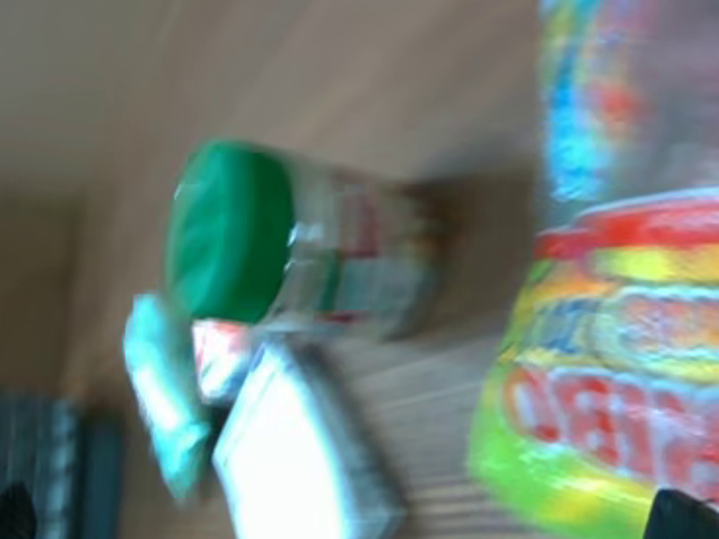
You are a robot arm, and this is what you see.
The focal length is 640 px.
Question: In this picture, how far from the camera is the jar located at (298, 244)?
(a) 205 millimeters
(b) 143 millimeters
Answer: (a)

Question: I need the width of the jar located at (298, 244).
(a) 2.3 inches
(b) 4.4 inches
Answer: (a)

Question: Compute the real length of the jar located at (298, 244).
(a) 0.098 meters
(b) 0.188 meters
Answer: (a)

